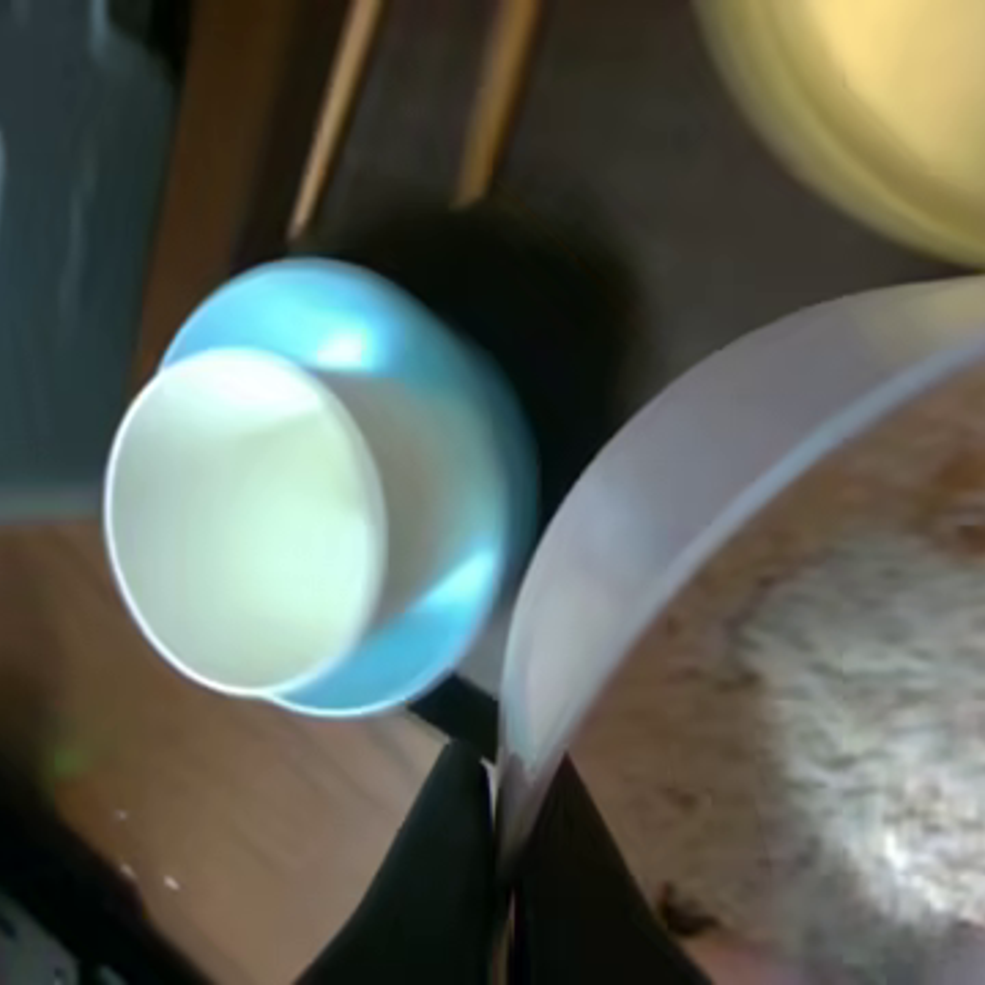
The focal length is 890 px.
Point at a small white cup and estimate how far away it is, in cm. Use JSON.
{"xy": [247, 521], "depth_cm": 18.6}
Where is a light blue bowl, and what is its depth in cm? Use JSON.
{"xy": [318, 313], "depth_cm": 21.9}
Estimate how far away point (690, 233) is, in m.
0.220
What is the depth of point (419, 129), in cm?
25.2
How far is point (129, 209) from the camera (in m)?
0.301
